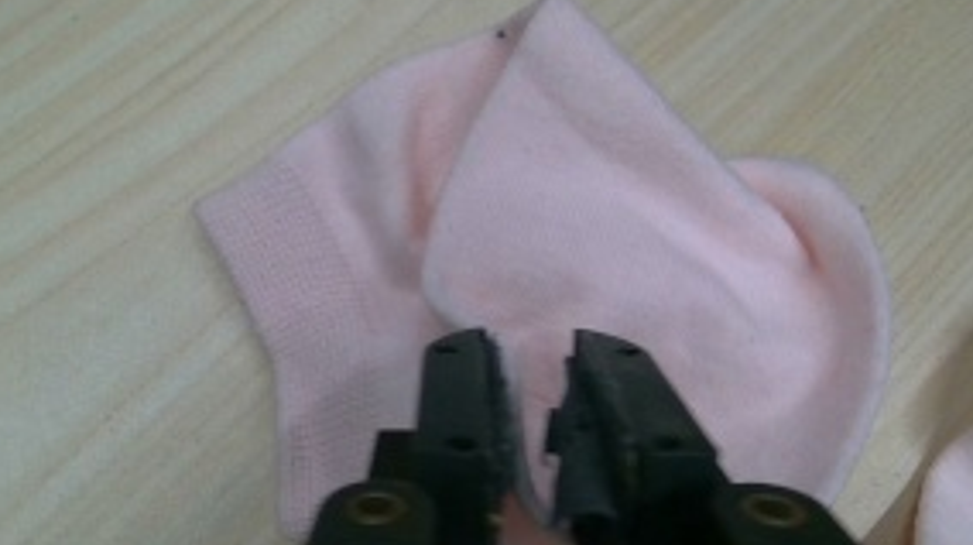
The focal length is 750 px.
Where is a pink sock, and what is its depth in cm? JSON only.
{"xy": [505, 176], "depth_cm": 11.3}
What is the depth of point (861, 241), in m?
0.12
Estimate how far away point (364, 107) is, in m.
0.12
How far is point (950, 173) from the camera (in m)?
0.15
